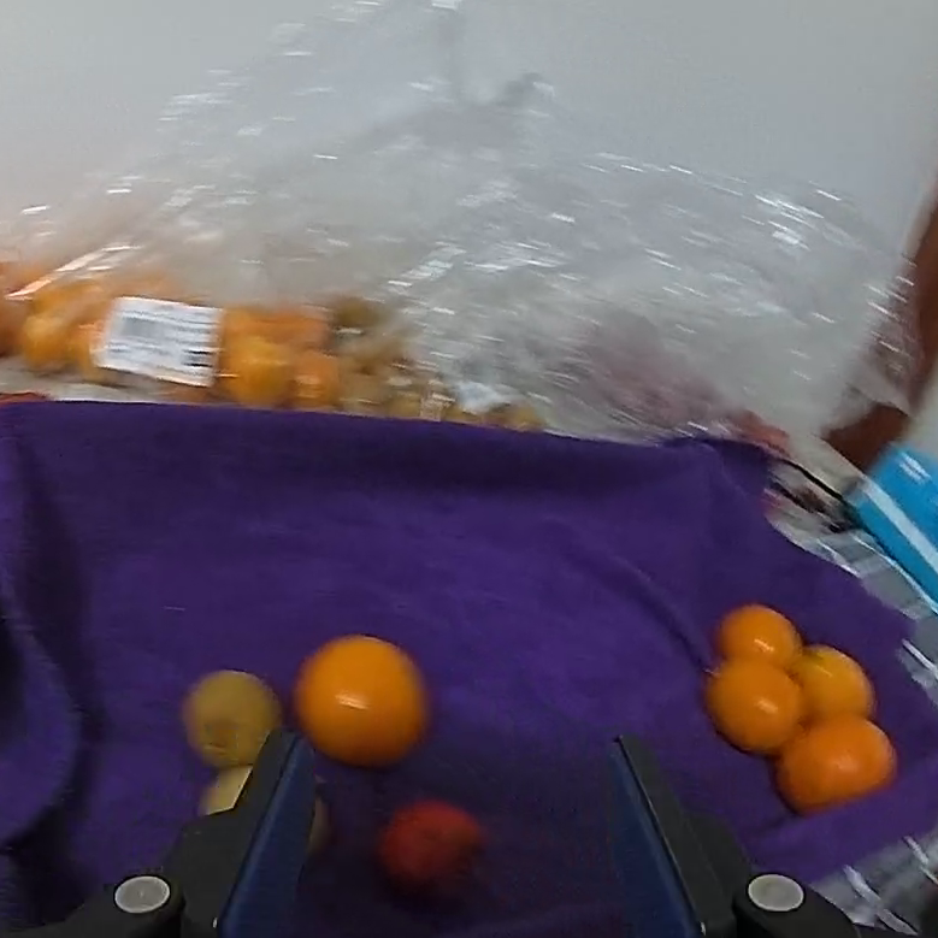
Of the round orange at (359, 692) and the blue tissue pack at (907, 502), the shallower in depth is the round orange.
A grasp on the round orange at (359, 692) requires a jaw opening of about 1.4 inches.
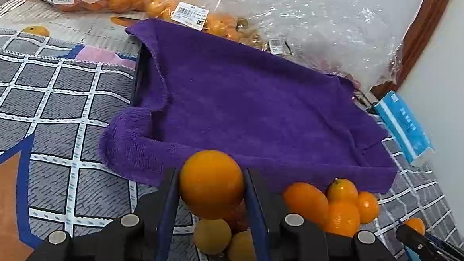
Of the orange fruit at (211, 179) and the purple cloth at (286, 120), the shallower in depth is the orange fruit.
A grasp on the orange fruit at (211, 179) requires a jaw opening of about 1.1 inches.
